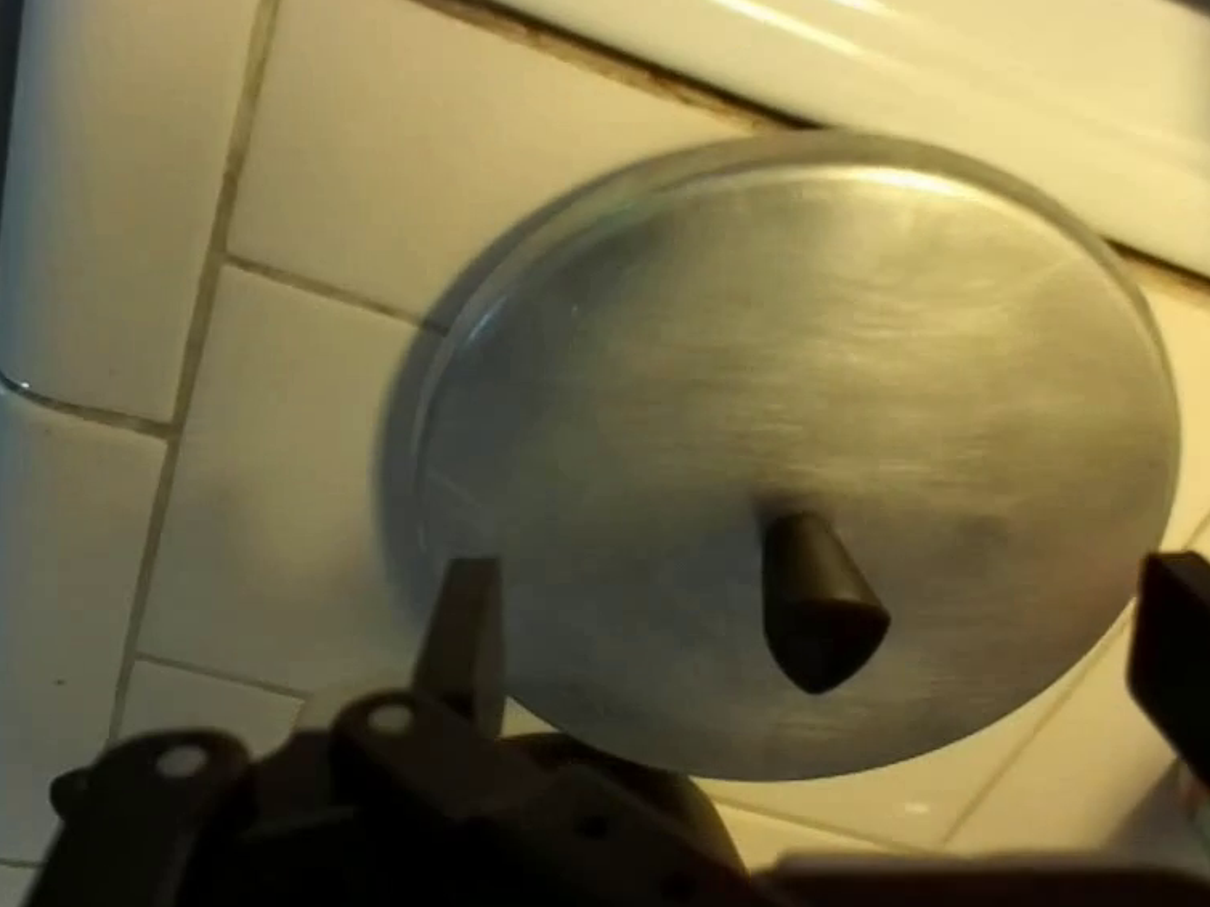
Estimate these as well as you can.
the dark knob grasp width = 1.9 cm
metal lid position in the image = (x=790, y=345)
